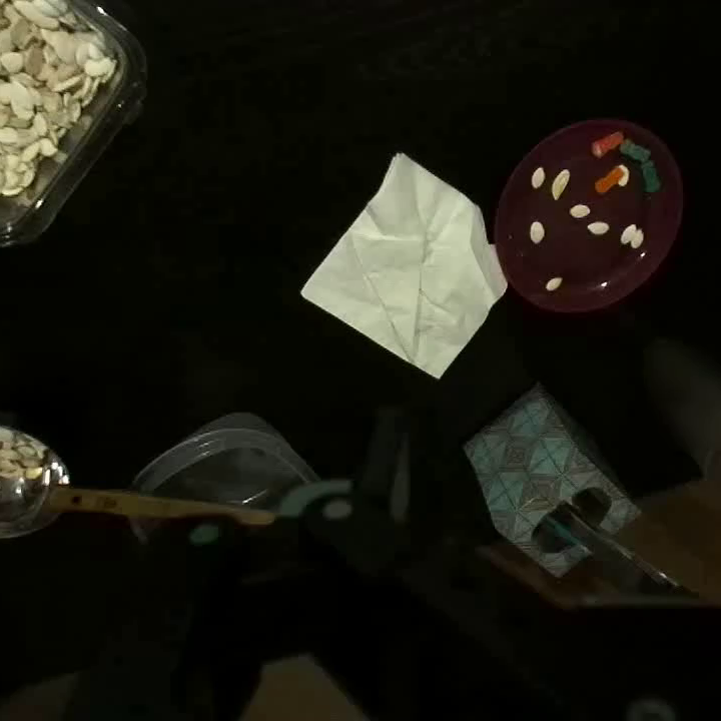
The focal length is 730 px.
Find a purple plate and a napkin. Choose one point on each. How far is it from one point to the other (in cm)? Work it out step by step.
Purple plate: pixel (599, 266), depth: about 72.3 cm
Napkin: pixel (407, 281), depth: about 68.8 cm
Difference across the image: about 18.7 cm
Depth difference = 72.3 - 68.8 = 3.5 cm
Total distance = sqrt(difference across the image^2 + depth difference^2) = sqrt(18.7^2 + 3.5^2) = 19.0 cm
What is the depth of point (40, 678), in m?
0.828
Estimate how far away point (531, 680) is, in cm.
7.3
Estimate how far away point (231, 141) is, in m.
0.586
